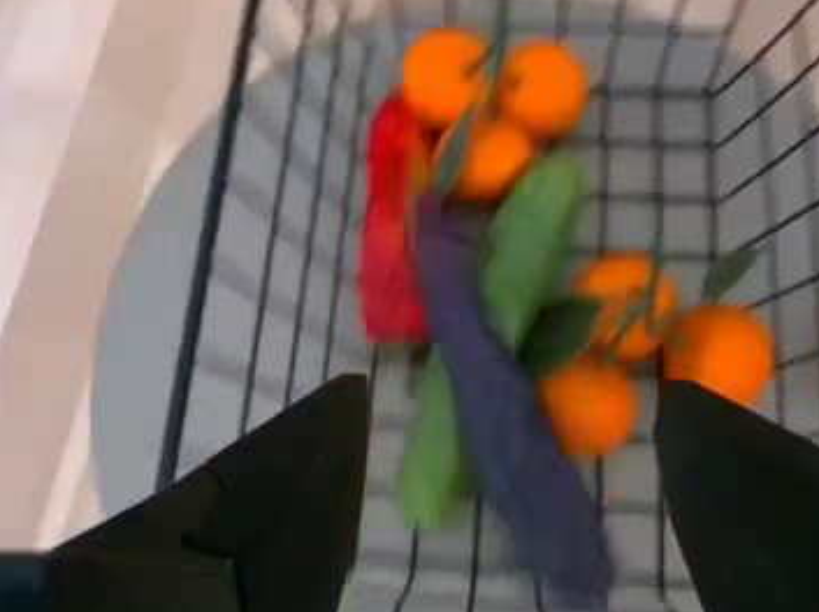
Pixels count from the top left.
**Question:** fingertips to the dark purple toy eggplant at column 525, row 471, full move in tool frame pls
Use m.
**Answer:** Right: 0.017m, down: 0.099m, forward: 0.134m

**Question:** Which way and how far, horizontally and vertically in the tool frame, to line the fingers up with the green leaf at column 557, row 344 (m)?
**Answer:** Right: 0.033m, down: 0.068m

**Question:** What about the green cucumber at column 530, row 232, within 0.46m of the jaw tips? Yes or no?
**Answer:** Yes

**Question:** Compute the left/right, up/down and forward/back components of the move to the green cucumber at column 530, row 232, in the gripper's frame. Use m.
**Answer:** Right: 0.023m, down: 0.030m, forward: 0.205m

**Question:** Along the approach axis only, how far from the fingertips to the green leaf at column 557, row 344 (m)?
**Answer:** Around 0.177m

